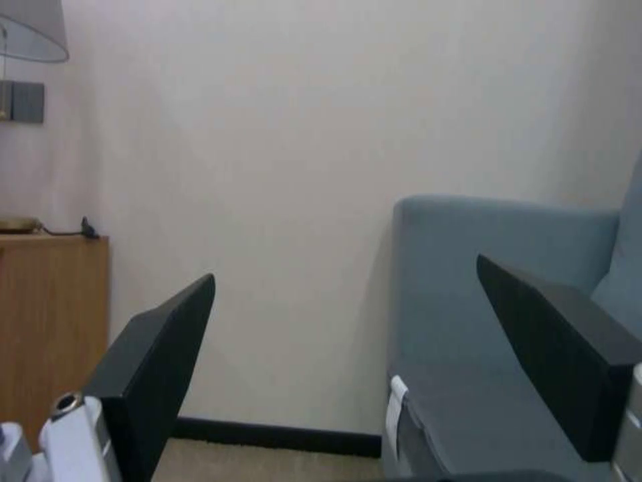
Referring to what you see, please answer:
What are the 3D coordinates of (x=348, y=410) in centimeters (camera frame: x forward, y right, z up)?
(96.4, 7.9, -38.3)

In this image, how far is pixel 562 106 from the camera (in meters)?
0.932

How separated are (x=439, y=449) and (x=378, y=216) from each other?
603mm

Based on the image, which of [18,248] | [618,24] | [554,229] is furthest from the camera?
[618,24]

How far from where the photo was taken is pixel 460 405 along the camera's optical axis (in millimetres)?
502

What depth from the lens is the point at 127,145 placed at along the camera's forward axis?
0.956 meters

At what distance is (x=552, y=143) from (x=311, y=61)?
28.06 inches

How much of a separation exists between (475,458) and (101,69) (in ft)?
3.762

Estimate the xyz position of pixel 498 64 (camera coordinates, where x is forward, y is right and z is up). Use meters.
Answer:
(0.931, 0.505, 0.366)

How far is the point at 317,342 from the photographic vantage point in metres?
0.960

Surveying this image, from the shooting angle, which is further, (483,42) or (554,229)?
(483,42)

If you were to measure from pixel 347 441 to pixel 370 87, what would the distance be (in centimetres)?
77.3

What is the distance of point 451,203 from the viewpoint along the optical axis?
31.74 inches

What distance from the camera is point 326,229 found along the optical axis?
0.953 m

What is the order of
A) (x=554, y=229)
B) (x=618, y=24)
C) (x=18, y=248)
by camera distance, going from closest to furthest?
(x=18, y=248)
(x=554, y=229)
(x=618, y=24)

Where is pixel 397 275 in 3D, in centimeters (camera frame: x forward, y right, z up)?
(80.8, 18.7, -7.2)

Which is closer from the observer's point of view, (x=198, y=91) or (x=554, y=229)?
(x=554, y=229)

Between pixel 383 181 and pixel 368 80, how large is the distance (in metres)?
0.219

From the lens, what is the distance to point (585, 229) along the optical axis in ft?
2.508

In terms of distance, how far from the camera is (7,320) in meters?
0.647

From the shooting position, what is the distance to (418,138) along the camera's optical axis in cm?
94.2

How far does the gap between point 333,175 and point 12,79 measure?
95.9 centimetres

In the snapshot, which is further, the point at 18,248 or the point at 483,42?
the point at 483,42
